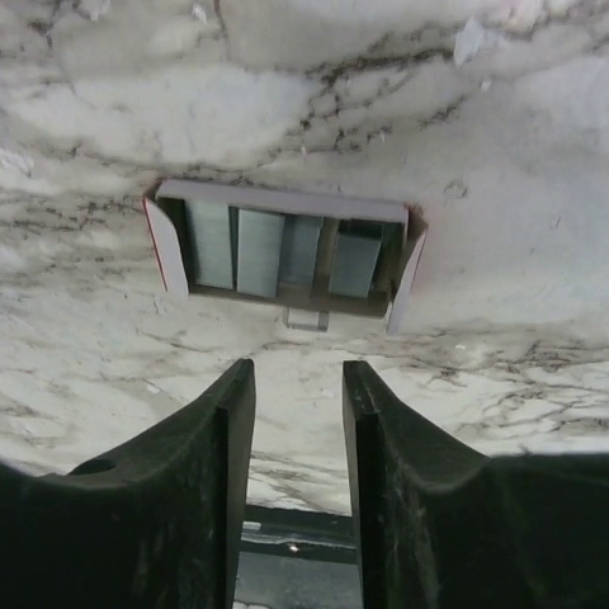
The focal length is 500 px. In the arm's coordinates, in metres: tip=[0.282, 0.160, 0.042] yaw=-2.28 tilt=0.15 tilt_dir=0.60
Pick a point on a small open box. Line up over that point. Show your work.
Small open box: at (282, 199)
Where the gripper would land: (311, 306)
Gap right in the image ≈ -0.007 m
Gap up in the image ≈ 0.044 m
Image right, in the arm's axes = (cos(yaw), sin(yaw)) = (cos(-2.28), sin(-2.28)) = (-0.651, -0.759)
Image up, in the arm's axes = (-sin(yaw), cos(yaw)) = (0.759, -0.651)
Move = gap right * image right + gap up * image up = -0.007 * (-0.651, -0.759) + 0.044 * (0.759, -0.651) = (0.038, -0.023) m
Target = tip + move = (0.282, 0.160) + (0.038, -0.023) = (0.320, 0.137) m
Length of the move = sqrt(0.038^2 + (-0.023)^2) = 0.044 m
Already lined up (within 0.02 m)? 0.044 >= 0.02, so no
